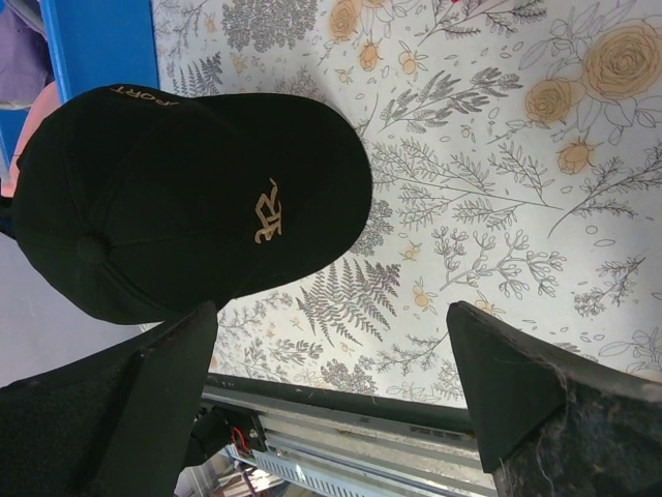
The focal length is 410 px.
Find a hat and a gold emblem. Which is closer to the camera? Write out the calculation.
Hat: at (161, 202), depth ≈ 23.2 cm
Gold emblem: at (270, 222), depth ≈ 29.3 cm
Depths: 23.2 < 29.3
Answer: hat
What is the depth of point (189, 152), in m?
0.252
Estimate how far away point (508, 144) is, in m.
0.279
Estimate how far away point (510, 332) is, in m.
0.108
